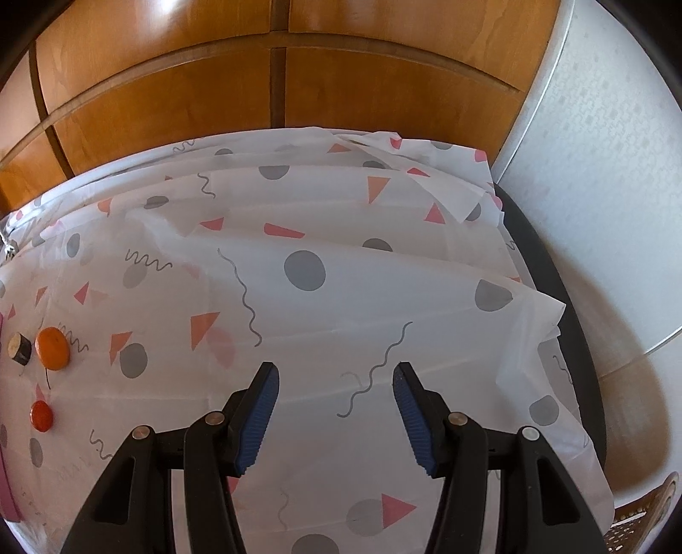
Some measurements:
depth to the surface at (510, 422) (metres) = 0.17
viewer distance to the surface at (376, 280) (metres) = 0.18
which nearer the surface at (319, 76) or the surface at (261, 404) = surface at (261, 404)
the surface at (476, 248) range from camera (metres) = 0.26
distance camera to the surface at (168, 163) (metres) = 0.26
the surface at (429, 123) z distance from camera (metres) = 0.32
